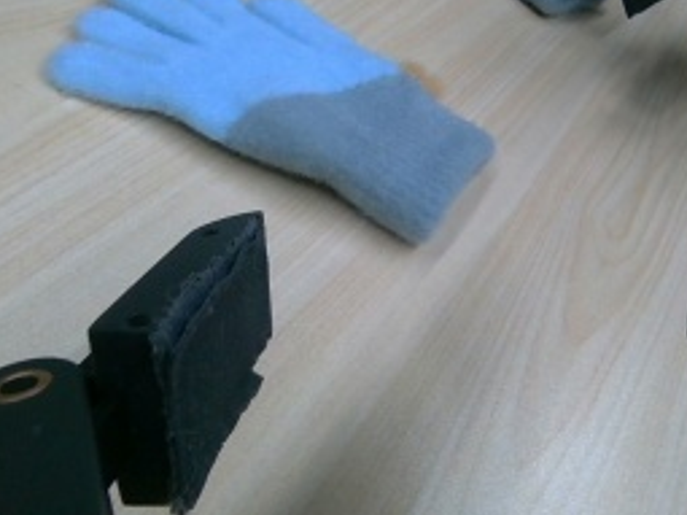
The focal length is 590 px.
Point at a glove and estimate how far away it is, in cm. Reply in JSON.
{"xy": [219, 60], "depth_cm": 18.6}
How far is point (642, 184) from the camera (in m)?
0.24
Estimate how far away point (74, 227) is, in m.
0.14
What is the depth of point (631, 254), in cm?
20.9
